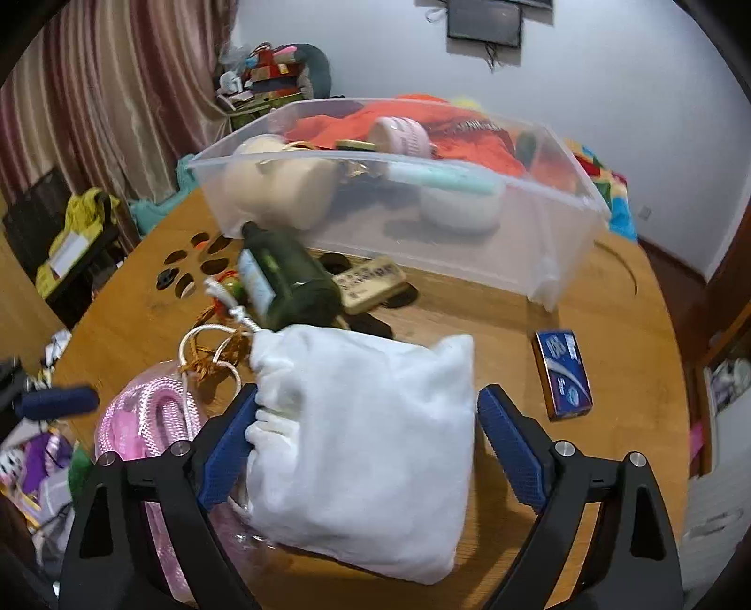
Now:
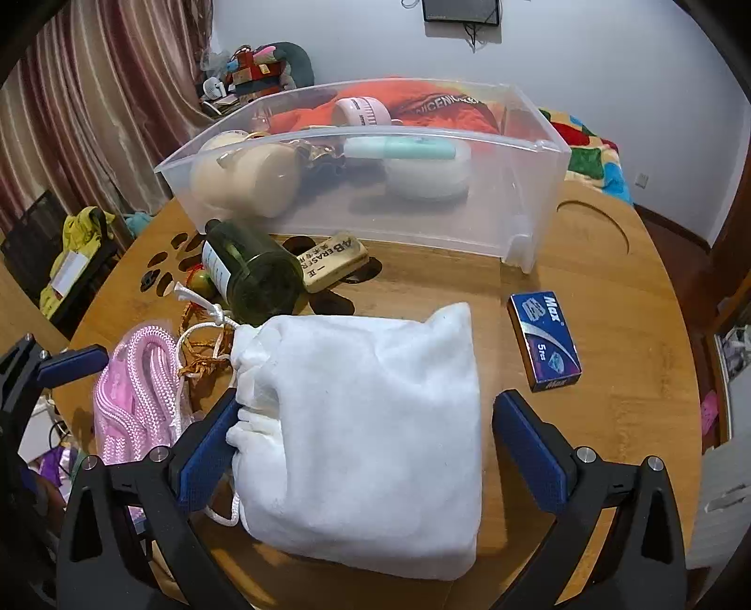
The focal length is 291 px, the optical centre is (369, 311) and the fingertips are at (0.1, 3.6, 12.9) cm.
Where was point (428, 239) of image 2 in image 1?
[462, 270]
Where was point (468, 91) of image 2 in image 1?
[492, 118]
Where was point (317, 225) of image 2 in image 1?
[351, 244]
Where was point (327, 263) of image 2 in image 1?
[369, 286]
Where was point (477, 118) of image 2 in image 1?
[500, 146]
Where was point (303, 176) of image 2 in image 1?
[337, 191]
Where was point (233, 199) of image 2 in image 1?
[268, 207]
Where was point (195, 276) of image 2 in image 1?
[224, 283]
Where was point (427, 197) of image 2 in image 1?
[459, 227]
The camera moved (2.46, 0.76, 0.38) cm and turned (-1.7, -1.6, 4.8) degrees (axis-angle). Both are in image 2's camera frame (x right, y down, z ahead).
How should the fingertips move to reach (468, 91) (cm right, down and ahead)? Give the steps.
Same point in image 1: (492, 118)
Lens distortion: too large to triangulate
Estimated depth: about 18.8 cm
Right of the camera: about 8.6 cm
Down from the camera: about -19.1 cm
From the fingertips = (right, down, depth) - fingertips = (8.6, -19.1, 18.8) - (0.1, 3.6, 12.9) = (8.5, -22.7, 5.9) cm
Between the fingers? no
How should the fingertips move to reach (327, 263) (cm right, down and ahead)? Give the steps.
Same point in image 1: (369, 286)
Lens distortion: small
With the camera's turn undone = (369, 286) rotated by (1.7, 1.6, -4.8) degrees = (375, 277)
Parallax in x = 375 - 327 = 48 px
Pixels from centre = 375 - 369 = 6 px
Depth = (focal length * move right - pixels from centre * move ahead) / parallax = (291 * 2.46 - 6 * 0.38) / 48 = (715.86 - 2.28) / 48 = 713.58 / 48 = 14.9 cm
Right of the camera = (x - centre x) * depth / focal length = (327 - 369) * 14.9 / 291 = -2.2 cm
Down from the camera = (y - centre y) * depth / focal length = (263 - 311) * 14.9 / 291 = -2.5 cm
From the fingertips = (right, down, depth) - fingertips = (-2.2, -2.5, 14.9) - (0.1, 3.6, 12.9) = (-2.3, -6.1, 2.0) cm
Between the fingers? no
